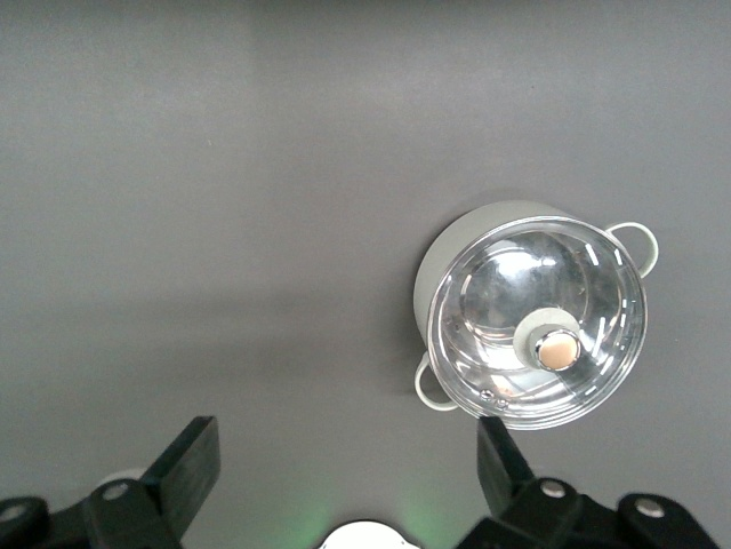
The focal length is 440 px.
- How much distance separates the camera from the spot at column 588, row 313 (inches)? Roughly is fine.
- around 22 inches
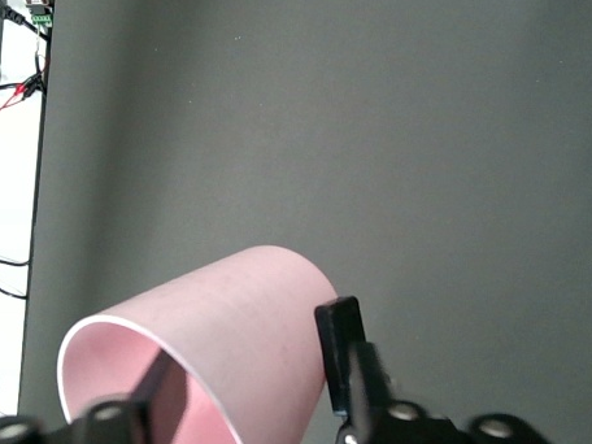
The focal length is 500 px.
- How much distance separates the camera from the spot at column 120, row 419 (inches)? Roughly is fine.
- around 5 inches
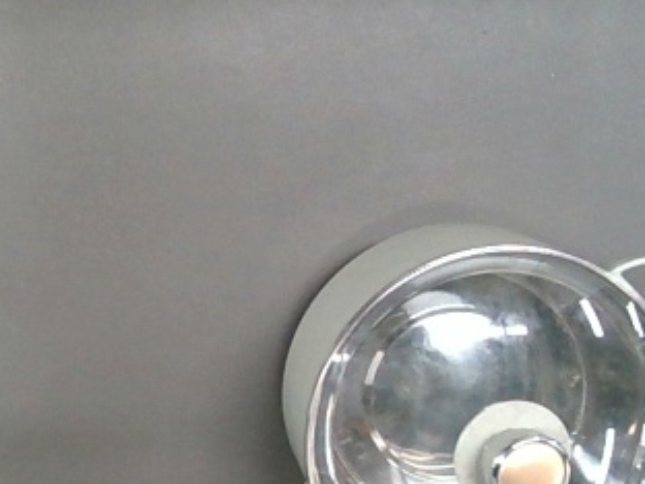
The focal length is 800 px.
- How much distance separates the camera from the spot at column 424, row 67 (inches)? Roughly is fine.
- around 24 inches
